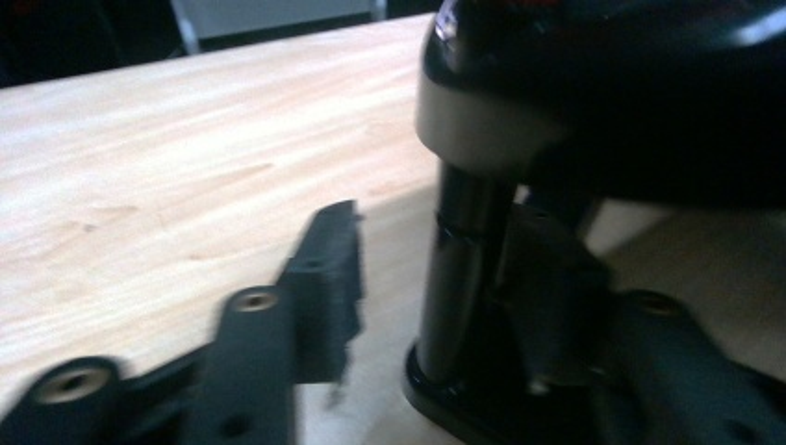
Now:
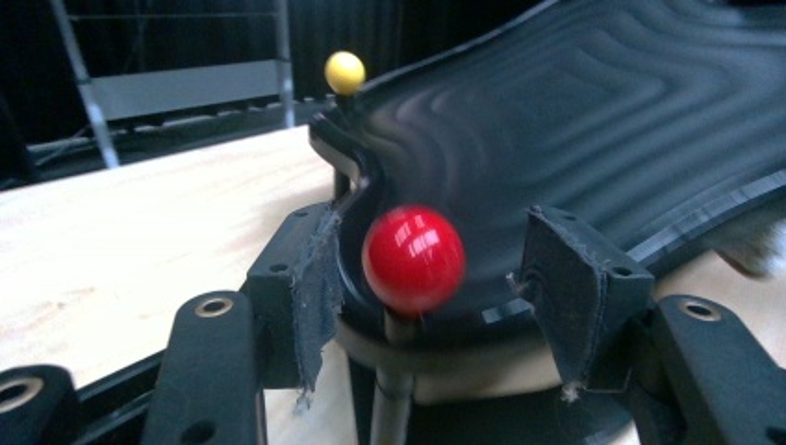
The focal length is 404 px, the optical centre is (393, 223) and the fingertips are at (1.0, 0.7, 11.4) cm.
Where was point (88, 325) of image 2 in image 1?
[117, 262]
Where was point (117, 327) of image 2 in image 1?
[155, 269]
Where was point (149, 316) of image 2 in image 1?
[197, 256]
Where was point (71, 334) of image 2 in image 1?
[95, 272]
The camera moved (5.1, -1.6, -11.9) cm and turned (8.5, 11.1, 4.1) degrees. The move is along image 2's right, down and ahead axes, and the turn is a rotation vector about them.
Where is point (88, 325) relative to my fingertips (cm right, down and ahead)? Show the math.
Same point in image 1: (117, 262)
Lens distortion: small
With the camera's turn undone = (117, 262) rotated by (-8.5, -11.1, -4.1) degrees = (-23, 364)
Parallax in x = -23 − 88 = -111 px
Pixels from centre = -23 − 393 = -416 px
Depth = (focal length × move right − pixels from centre × move ahead) / parallax = (404 × 5.1 − (-416) × (-11.9)) / (-111) = (2060.4 − 4950.4) / (-111) = -2890 / (-111) = 26.0 cm
Right of the camera ≈ -19.9 cm
Down from the camera ≈ 6.7 cm
From the fingertips = (right, down, depth) − fingertips = (-19.9, 6.7, 26.0) − (1.0, 0.7, 11.4) = (-20.9, 6.0, 14.6) cm
If I closed now, would that point be between the fingertips? no
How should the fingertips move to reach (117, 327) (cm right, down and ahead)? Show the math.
Same point in image 1: (155, 269)
Lens distortion: small
With the camera's turn undone = (155, 269) rotated by (-8.5, -11.1, -4.1) degrees = (30, 367)
Parallax in x = 30 − 117 = -87 px
Pixels from centre = 30 − 393 = -363 px
Depth = (focal length × move right − pixels from centre × move ahead) / parallax = (404 × 5.1 − (-363) × (-11.9)) / (-87) = (2060.4 − 4319.7) / (-87) = -2259.3 / (-87) = 26.0 cm
Right of the camera ≈ -18.0 cm
Down from the camera ≈ 6.8 cm
From the fingertips = (right, down, depth) − fingertips = (-18.0, 6.8, 26.0) − (1.0, 0.7, 11.4) = (-19.0, 6.1, 14.6) cm
If I closed now, would that point be between the fingertips? no
